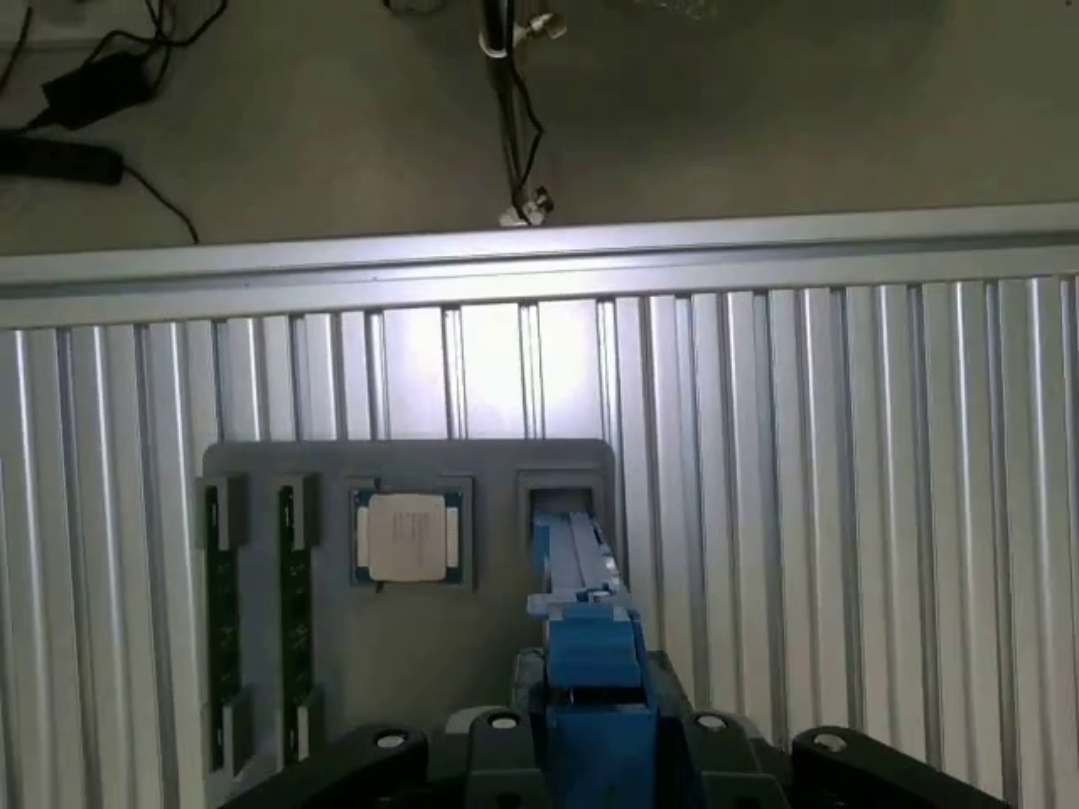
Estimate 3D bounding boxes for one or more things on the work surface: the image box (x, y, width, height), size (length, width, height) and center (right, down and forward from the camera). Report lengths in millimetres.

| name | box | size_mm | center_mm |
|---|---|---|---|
| gray plastic tray | [204, 440, 418, 317] | [197, 150, 36] | [-58, 87, 320] |

